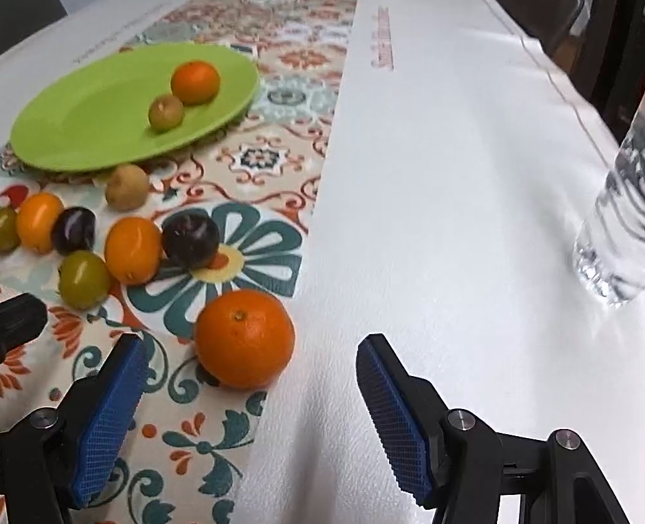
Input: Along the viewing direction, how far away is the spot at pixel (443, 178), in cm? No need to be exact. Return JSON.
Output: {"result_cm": 26}
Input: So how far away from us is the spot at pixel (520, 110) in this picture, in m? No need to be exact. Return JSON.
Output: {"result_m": 0.34}
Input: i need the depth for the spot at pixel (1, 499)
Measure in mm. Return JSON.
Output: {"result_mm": 106}
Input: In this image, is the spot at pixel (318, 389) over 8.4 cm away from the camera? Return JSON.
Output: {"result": true}
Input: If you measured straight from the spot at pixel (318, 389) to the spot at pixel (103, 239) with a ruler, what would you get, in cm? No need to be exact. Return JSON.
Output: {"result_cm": 15}
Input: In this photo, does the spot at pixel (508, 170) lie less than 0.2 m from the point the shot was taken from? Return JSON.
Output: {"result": false}
